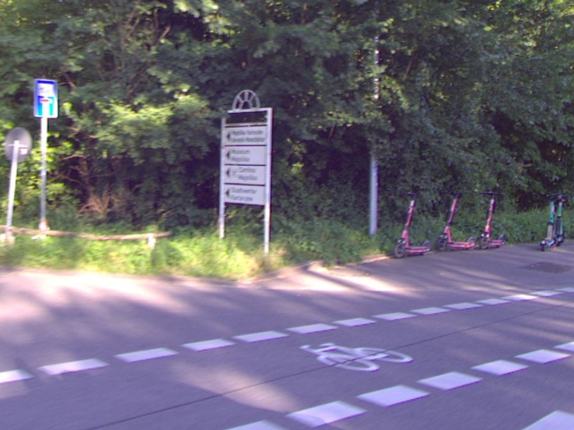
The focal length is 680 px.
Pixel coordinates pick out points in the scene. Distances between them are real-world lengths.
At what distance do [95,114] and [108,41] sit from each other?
1.40 m

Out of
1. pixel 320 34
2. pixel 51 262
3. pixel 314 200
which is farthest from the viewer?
pixel 314 200

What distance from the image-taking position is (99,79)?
1294 cm

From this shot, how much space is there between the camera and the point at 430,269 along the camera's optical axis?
471 inches

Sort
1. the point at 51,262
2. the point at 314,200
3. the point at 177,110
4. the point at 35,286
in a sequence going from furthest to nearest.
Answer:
1. the point at 314,200
2. the point at 177,110
3. the point at 51,262
4. the point at 35,286

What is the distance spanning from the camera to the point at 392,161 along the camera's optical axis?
48.1ft

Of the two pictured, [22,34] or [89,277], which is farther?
[22,34]

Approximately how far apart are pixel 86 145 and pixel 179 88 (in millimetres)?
3071

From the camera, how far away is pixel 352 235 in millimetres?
13283

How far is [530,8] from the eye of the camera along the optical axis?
48.1 feet

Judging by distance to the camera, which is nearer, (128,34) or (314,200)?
(128,34)

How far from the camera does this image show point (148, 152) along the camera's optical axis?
1267cm

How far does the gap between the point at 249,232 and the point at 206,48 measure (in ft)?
11.2

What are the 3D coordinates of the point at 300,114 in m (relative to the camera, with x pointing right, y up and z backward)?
(0.21, 1.73, -12.30)

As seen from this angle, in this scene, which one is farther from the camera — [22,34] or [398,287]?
[22,34]

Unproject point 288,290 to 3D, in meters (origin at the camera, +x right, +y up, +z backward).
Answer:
(-0.01, -0.99, -9.55)

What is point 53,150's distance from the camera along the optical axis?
45.4 feet

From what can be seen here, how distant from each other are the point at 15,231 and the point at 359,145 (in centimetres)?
793

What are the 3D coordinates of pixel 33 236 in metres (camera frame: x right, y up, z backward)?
(-4.22, -0.37, -10.90)

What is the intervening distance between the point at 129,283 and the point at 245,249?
6.75ft

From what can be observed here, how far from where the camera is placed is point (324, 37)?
10.6 meters

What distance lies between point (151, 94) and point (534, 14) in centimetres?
800

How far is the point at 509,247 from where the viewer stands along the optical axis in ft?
50.5
